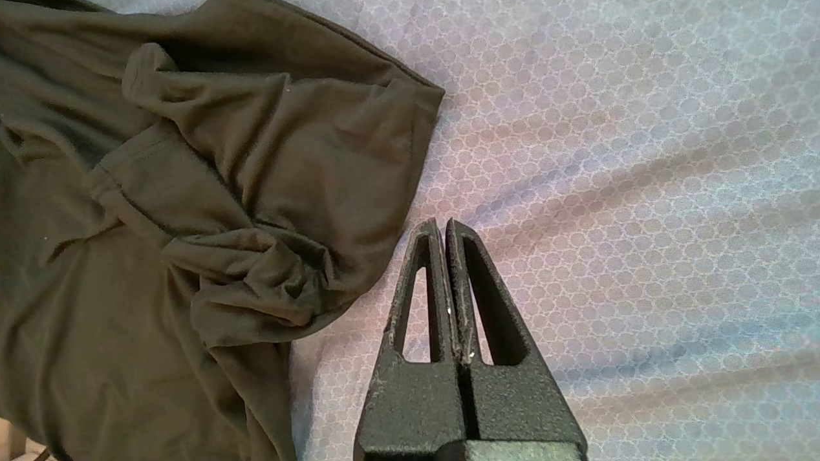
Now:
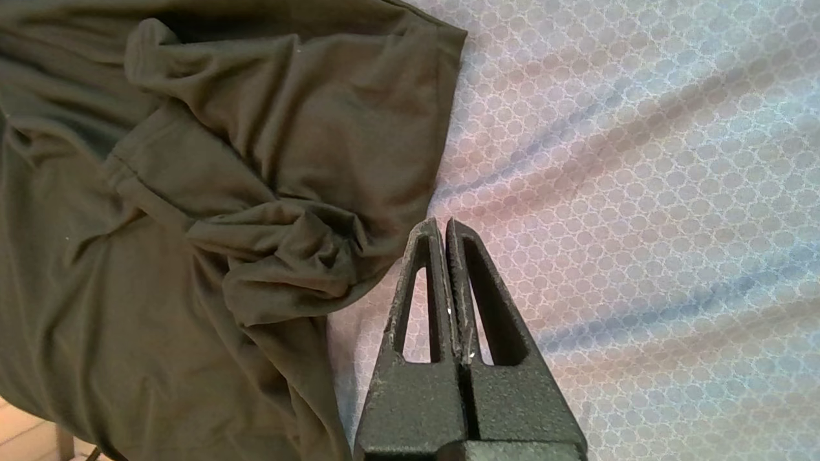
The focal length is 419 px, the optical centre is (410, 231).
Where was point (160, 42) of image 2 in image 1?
[158, 67]
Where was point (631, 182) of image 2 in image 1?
[584, 245]
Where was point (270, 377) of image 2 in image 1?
[229, 396]
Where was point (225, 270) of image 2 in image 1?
[196, 288]
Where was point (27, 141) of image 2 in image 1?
[18, 141]
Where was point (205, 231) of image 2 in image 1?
[181, 250]
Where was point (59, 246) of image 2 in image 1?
[37, 244]
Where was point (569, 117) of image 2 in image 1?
[531, 179]
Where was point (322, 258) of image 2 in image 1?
[288, 289]
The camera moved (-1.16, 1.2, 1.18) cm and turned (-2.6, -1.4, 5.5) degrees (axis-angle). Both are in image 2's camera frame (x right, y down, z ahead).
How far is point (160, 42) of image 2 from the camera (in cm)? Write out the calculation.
Match in image 1: (158, 67)
Lens distortion: small
Without the rotation = (158, 67) rotated by (2.6, 1.4, -5.5) degrees = (152, 72)
Parallax in y = 72 - 42 = 30 px
Pixels from centre = 72 - 231 = -159 px
Depth = (focal length · move down - pixels from centre · move ahead) / parallax = (419 · 1.2 - (-159) · 1.18) / 30 = (502.8 - (-187.62)) / 30 = 690.42 / 30 = 23.0 cm
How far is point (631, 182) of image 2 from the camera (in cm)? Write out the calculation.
Match in image 1: (584, 245)
Lens distortion: small
Without the rotation = (584, 245) rotated by (2.6, 1.4, -5.5) degrees = (596, 209)
Parallax in x = 596 - 631 = -35 px
Pixels from centre = 596 - 410 = 186 px
Depth = (focal length · move right - pixels from centre · move ahead) / parallax = (419 · (-1.16) - 186 · 1.18) / (-35) = (-486.04 - 219.48) / (-35) = -705.52 / (-35) = 20.2 cm
